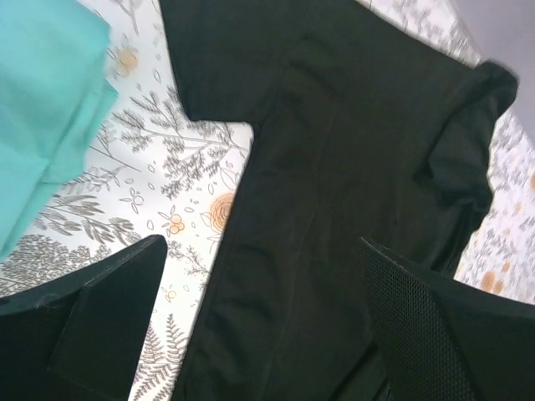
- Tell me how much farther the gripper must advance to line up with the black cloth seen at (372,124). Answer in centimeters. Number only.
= 23.4
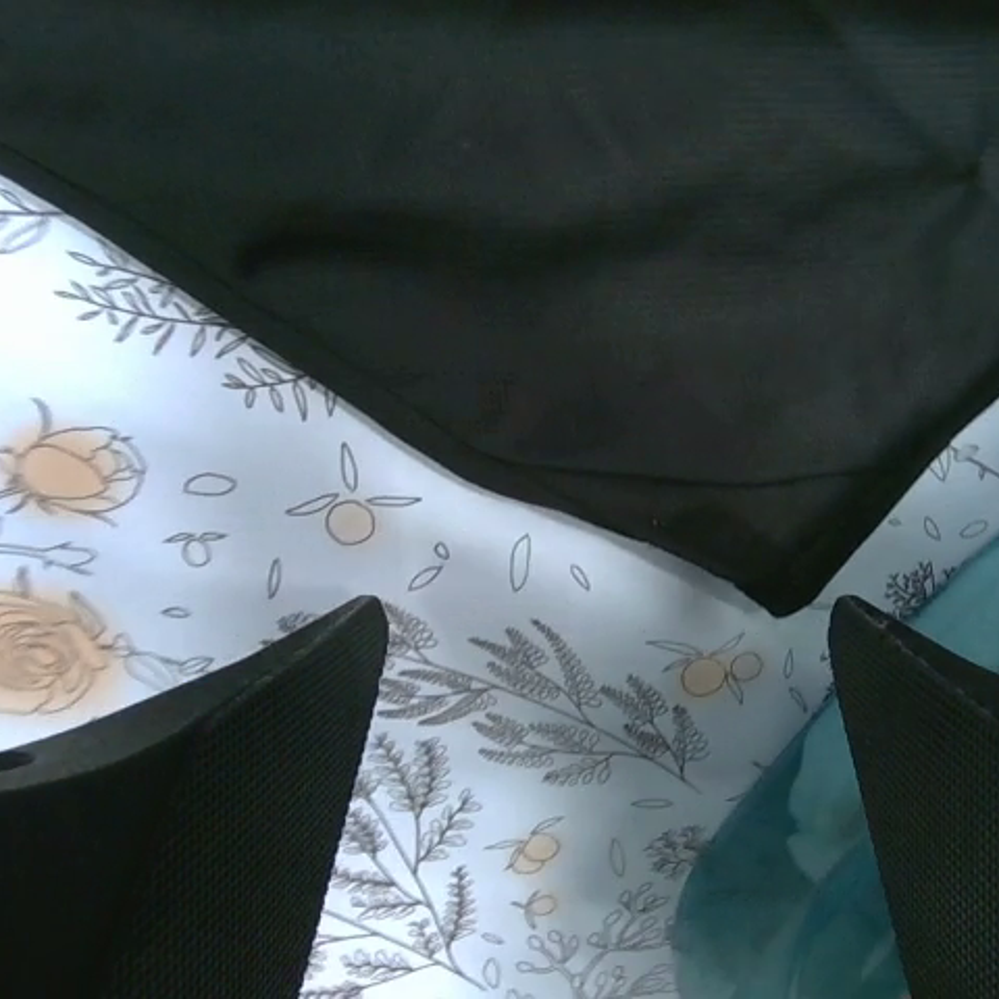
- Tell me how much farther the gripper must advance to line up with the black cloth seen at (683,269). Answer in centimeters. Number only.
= 5.0
